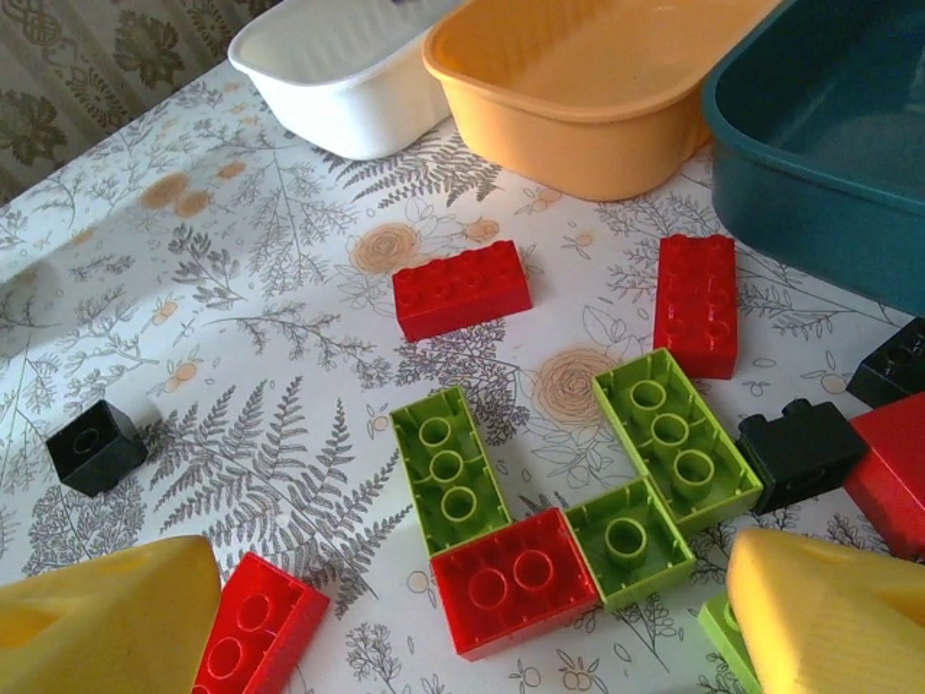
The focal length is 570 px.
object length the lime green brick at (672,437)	2.6 inches
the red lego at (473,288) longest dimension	2.5 inches
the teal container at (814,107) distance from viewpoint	12.1 inches
